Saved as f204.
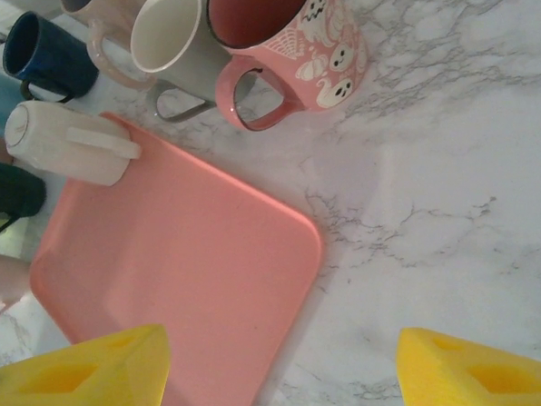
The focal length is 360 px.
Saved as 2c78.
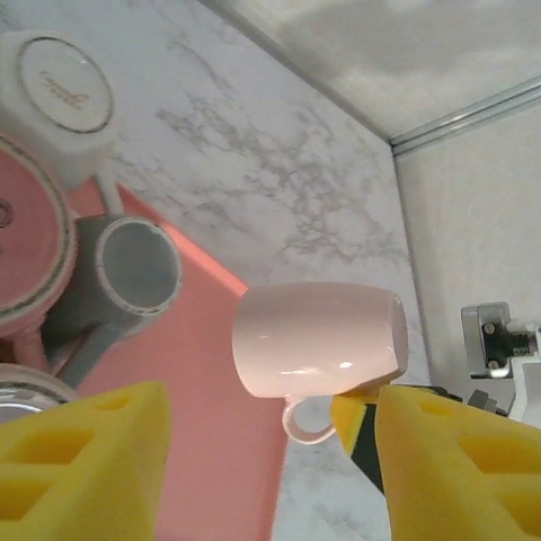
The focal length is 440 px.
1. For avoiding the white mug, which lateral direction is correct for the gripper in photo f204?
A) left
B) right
B
